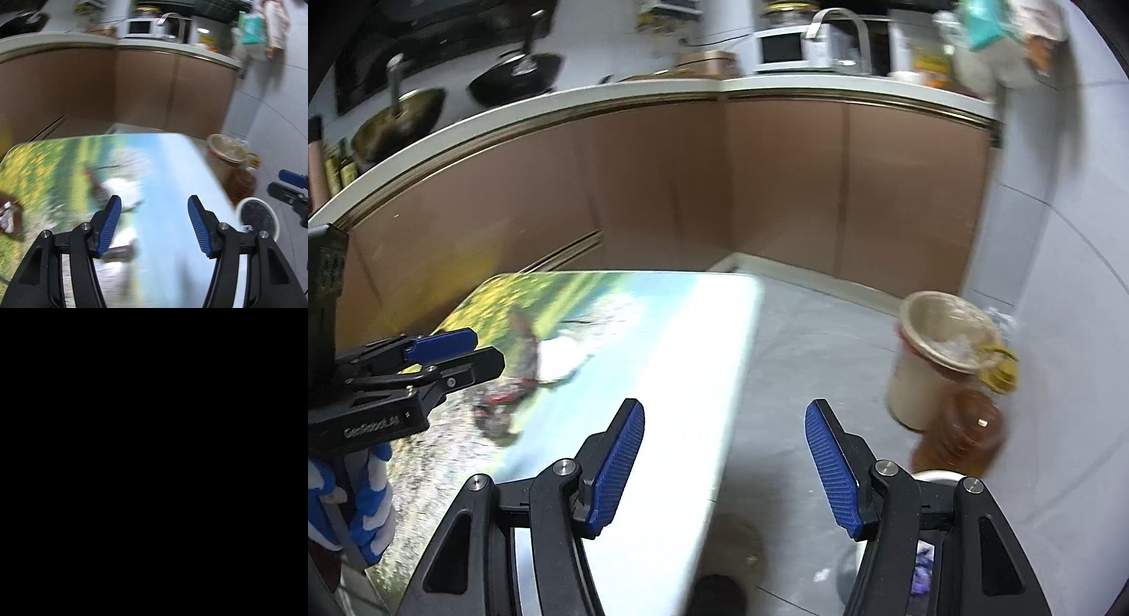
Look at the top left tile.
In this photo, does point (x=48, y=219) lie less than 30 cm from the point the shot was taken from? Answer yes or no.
yes
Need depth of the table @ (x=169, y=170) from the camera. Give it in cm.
around 31.2 cm
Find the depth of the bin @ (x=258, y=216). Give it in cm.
around 50.7 cm
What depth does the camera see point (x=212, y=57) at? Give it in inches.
around 30.5 in
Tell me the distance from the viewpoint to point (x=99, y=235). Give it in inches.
around 2.7 in
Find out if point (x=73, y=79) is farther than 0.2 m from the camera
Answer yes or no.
yes
